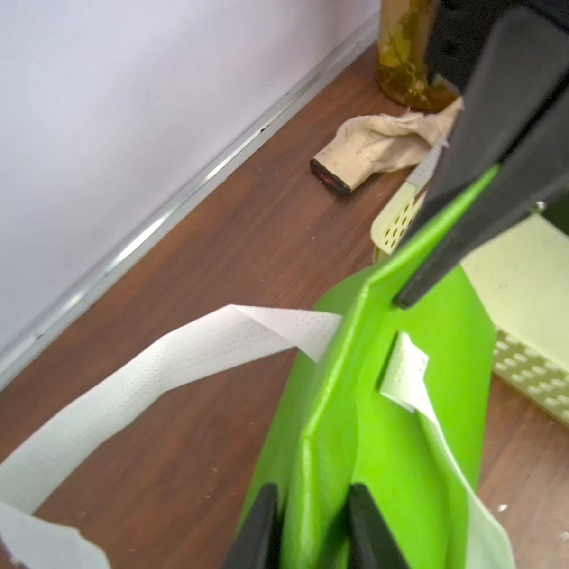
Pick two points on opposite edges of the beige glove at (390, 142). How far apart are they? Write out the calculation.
Physical span ≈ 6.6 cm
Edges: (378, 114), (401, 168)
Span in the image = sqrt((401 - 378)^2 + (168 - 114)^2) = 59 px
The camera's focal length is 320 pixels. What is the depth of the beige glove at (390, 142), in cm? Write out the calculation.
Distance = focal length * physical span / span in the image = 320 * 6.6 / 59 = 35.8 cm
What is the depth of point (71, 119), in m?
0.276
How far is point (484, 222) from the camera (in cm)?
9.7
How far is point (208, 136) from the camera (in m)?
0.388
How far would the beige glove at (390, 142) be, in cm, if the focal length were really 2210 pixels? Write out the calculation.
Distance = focal length * physical span / span in the image = 2210 * 6.6 / 59 = 247.2 cm
